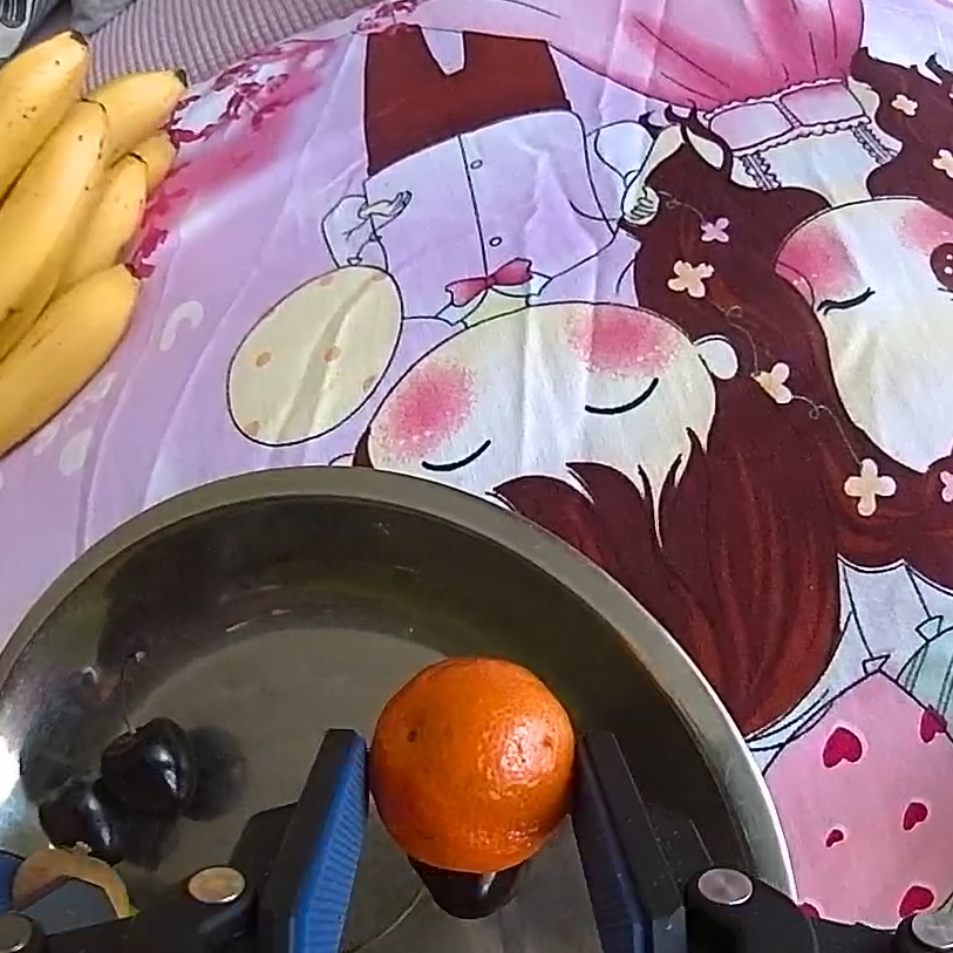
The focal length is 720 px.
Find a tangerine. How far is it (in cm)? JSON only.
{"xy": [470, 751], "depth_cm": 10.8}
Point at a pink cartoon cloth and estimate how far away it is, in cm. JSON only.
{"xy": [712, 250], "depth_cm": 18.6}
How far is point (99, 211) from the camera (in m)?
0.240
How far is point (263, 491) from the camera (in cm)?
17.2
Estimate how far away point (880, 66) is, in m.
0.188
